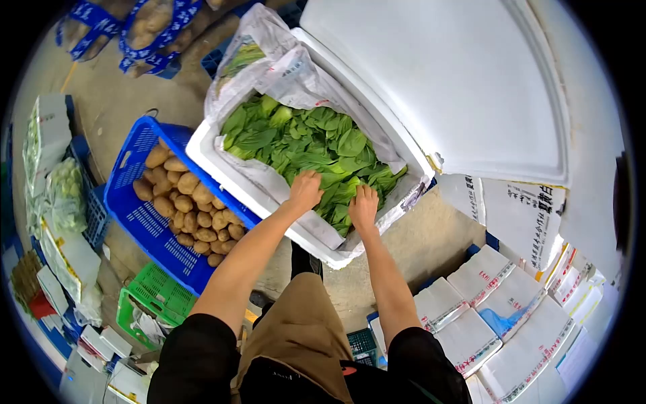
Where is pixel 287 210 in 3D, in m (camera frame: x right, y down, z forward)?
(-0.059, 0.014, 0.449)

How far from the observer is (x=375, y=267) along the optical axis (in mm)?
435

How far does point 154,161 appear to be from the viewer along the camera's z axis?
68.3 centimetres

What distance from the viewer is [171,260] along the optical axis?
2.438 feet

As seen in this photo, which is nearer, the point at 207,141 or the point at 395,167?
the point at 207,141

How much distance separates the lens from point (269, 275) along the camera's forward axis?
3.937ft

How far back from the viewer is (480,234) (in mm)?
1324

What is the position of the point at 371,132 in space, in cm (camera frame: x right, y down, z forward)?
(16.8, -21.1, 56.8)

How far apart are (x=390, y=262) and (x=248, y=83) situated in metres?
0.529

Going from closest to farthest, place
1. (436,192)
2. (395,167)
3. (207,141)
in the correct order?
(207,141), (395,167), (436,192)

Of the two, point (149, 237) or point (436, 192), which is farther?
point (436, 192)

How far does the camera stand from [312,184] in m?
0.493

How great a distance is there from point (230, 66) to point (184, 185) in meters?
0.578

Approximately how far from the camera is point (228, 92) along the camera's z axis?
16.32 inches

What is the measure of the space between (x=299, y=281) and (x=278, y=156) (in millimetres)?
392

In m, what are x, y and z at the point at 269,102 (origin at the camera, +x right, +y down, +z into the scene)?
(-0.134, -0.306, 0.557)

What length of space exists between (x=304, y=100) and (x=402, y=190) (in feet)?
1.341

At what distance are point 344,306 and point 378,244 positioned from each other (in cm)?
107.7

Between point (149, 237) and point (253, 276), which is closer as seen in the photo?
point (253, 276)

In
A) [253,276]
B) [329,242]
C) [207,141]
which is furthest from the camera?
[329,242]

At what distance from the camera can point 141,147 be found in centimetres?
60.3

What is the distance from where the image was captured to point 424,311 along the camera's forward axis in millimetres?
1025

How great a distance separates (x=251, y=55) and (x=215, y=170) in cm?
30.6
